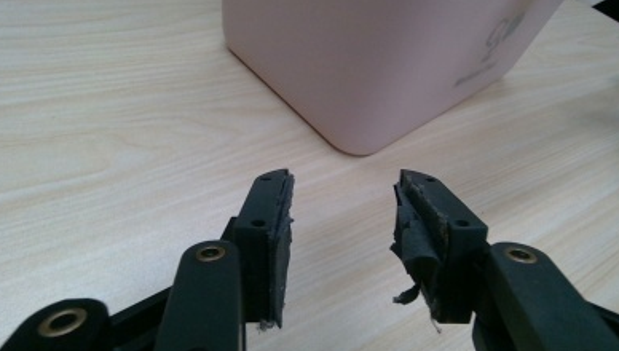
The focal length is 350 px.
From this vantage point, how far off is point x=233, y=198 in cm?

17.2

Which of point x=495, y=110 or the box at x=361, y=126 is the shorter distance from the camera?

box at x=361, y=126

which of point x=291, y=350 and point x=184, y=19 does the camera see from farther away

point x=184, y=19

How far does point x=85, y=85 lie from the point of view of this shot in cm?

20.3

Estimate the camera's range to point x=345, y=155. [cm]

20.5

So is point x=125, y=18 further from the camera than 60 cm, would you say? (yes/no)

no

